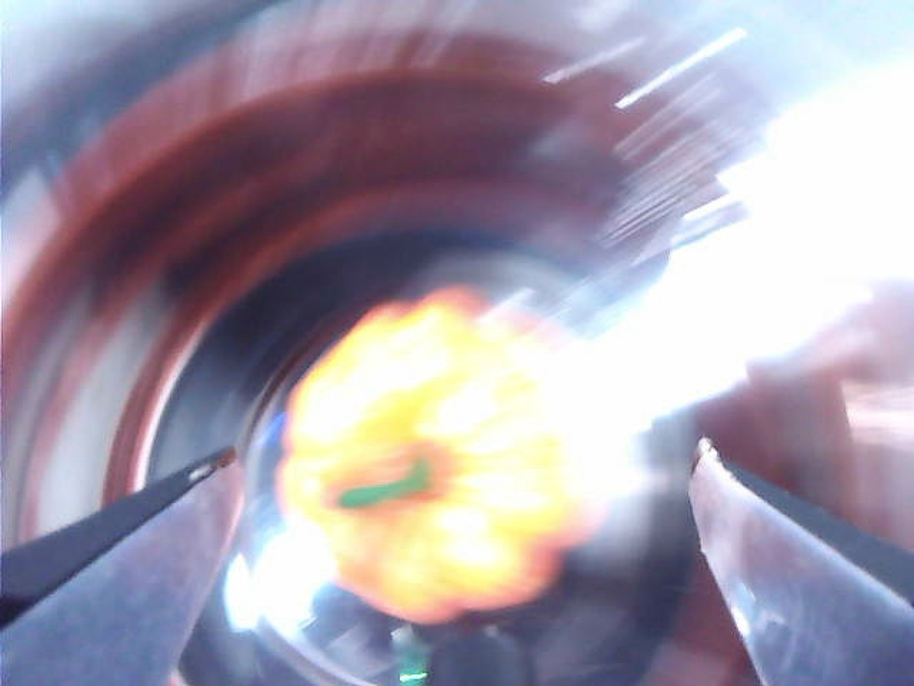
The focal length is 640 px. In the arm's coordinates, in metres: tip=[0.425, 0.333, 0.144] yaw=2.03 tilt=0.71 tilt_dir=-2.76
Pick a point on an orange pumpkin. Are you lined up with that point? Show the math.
Orange pumpkin: at (430, 488)
Where the gripper would land if lowered vertically: (462, 474)
Offset right in the picture ~ -0.008 m
Offset up in the picture ~ -0.002 m
Picture right, in the arm's axes = (cos(yaw), sin(yaw)) = (cos(2.03), sin(2.03)) = (-0.443, 0.896)
Picture up, in the arm's axes = (-sin(yaw), cos(yaw)) = (-0.896, -0.443)
Move = offset right * picture right + offset up * picture up = -0.008 * (-0.443, 0.896) + (-0.002) * (-0.896, -0.443) = (0.005, -0.006) m
New position = tip + move = (0.425, 0.333) + (0.005, -0.006) = (0.430, 0.327) m
Length of the move = sqrt(0.005**2 + (-0.006)**2) = 0.008 m
Lined up (within 0.02 m)? 0.008 < 0.02, so yes
